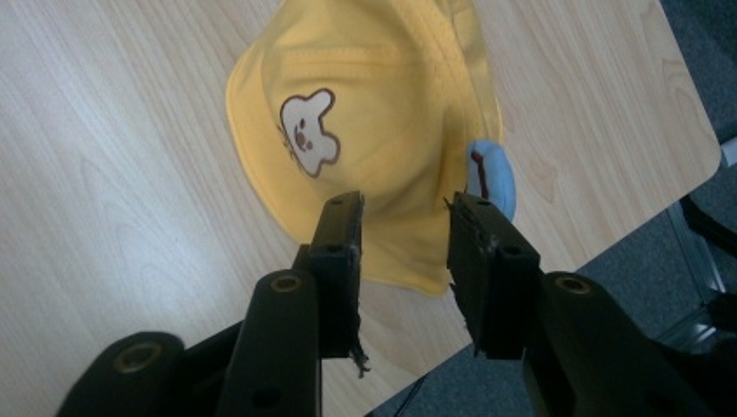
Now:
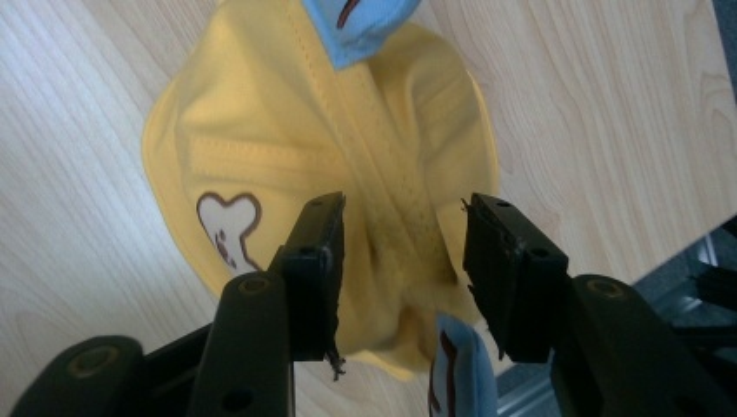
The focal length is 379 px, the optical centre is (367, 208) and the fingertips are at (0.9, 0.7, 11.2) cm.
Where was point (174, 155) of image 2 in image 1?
[259, 84]
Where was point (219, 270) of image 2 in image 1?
[287, 188]
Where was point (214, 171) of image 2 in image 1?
[300, 73]
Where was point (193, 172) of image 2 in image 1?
[283, 78]
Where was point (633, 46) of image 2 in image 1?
[603, 36]
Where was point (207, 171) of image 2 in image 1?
[294, 75]
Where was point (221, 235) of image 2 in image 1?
[302, 124]
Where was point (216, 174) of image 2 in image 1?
[301, 75]
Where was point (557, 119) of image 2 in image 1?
[546, 90]
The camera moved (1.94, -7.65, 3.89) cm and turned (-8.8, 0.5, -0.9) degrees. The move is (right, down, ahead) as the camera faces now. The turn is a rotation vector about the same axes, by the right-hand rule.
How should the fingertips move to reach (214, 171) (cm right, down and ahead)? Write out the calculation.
Match in image 1: (300, 73)
Lens distortion: small
Without the rotation = (300, 73) rotated by (8.8, -0.5, 0.9) degrees = (294, 2)
Disparity in y = 2 - 171 = -169 px
Pixels from centre = 2 - 208 = -206 px
Depth = (focal length * move down - pixels from centre * move ahead) / disparity = (379 * (-7.65) - (-206) * 3.89) / (-169) = (-2899.35 - (-801.34)) / (-169) = -2098.01 / (-169) = 12.4 cm
Right of the camera = (x - centre x) * depth / focal length = (214 - 367) * 12.4 / 379 = -5.0 cm
Down from the camera = (y - centre y) * depth / focal length = (171 - 208) * 12.4 / 379 = -1.2 cm
Offset = (right, down, depth) - fingertips = (-5.0, -1.2, 12.4) - (0.9, 0.7, 11.2) = (-5.9, -1.9, 1.2) cm
Is that point where the fingertips would close? no
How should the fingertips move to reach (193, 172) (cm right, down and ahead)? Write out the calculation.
Match in image 1: (283, 78)
Lens distortion: small
Without the rotation = (283, 78) rotated by (8.8, -0.5, 0.9) degrees = (276, 7)
Disparity in y = 7 - 172 = -165 px
Pixels from centre = 7 - 208 = -201 px
Depth = (focal length * move down - pixels from centre * move ahead) / disparity = (379 * (-7.65) - (-201) * 3.89) / (-165) = (-2899.35 - (-781.89)) / (-165) = -2117.46 / (-165) = 12.8 cm
Right of the camera = (x - centre x) * depth / focal length = (193 - 367) * 12.8 / 379 = -5.9 cm
Down from the camera = (y - centre y) * depth / focal length = (172 - 208) * 12.8 / 379 = -1.2 cm
Offset = (right, down, depth) - fingertips = (-5.9, -1.2, 12.8) - (0.9, 0.7, 11.2) = (-6.8, -1.9, 1.6) cm
Is that point where the fingertips would close? no
